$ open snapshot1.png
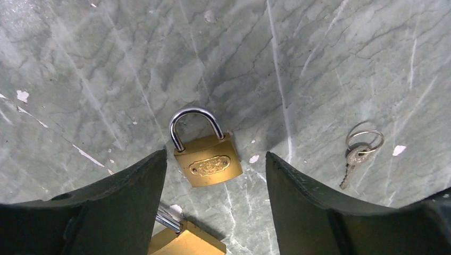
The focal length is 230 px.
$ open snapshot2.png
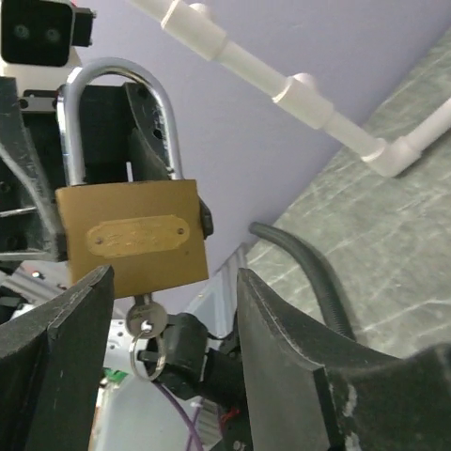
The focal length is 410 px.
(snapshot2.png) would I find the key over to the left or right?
Left.
